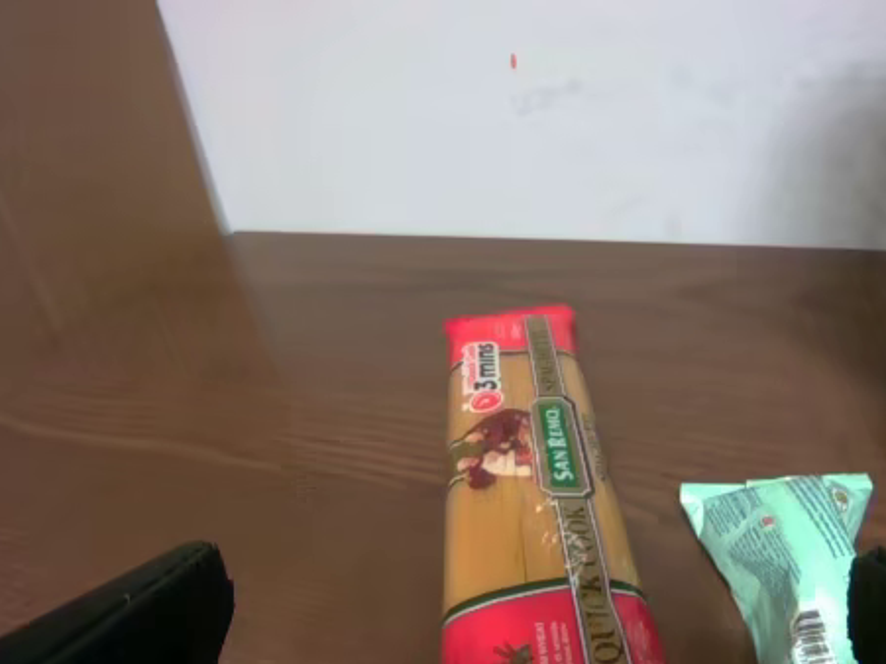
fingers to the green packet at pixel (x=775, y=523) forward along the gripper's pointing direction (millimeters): 133
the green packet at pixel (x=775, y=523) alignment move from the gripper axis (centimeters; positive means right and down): 9.8, 10.5
